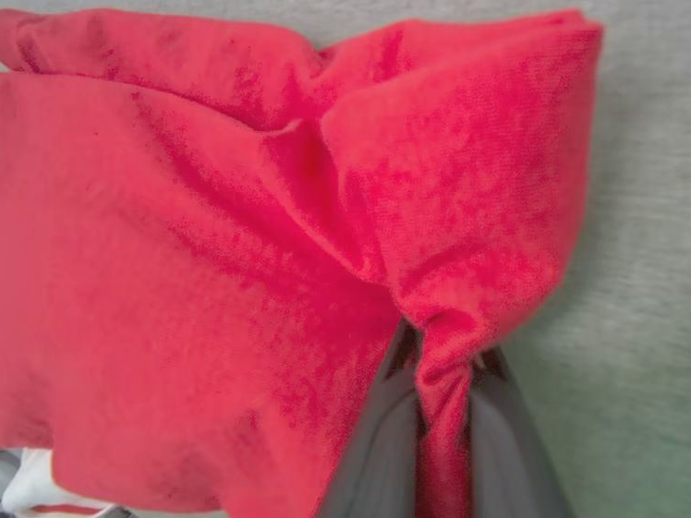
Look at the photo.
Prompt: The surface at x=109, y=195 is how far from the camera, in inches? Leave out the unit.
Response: 6.0

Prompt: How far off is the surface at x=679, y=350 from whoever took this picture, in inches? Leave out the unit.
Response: 3.1

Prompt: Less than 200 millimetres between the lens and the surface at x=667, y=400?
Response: yes

